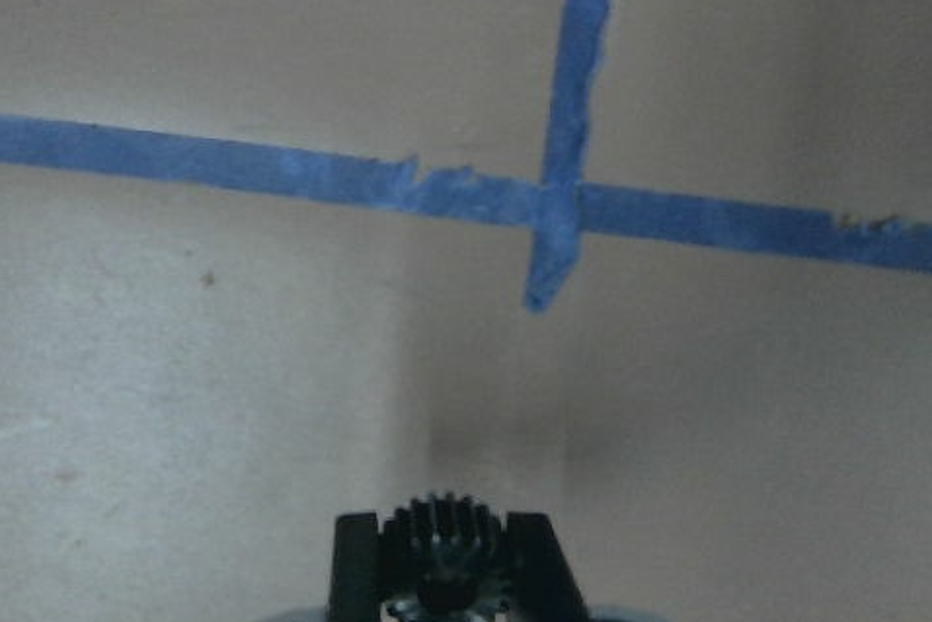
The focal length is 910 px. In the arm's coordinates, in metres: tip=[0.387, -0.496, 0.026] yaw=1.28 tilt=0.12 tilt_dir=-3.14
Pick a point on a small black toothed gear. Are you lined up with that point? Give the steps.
Small black toothed gear: pixel (445, 580)
Where the gripper would land: (441, 570)
Offset right in the image ≈ 0.001 m
Offset up in the image ≈ 0.001 m
Image right, in the arm's axes = (cos(yaw), sin(yaw)) = (cos(1.28), sin(1.28)) = (0.287, 0.958)
Image up, in the arm's axes = (-sin(yaw), cos(yaw)) = (-0.958, 0.287)
Move = offset right · image right + offset up · image up = 0.001 · (0.287, 0.958) + 0.001 · (-0.958, 0.287) = (-0.001, 0.001) m
Goal = tip + move = (0.387, -0.496) + (-0.001, 0.001) = (0.386, -0.495) m
Distance to move = √((-0.001)² + 0.001²) = 0.001 m
Lined up (within 0.02 m)? 0.001 < 0.02, so yes
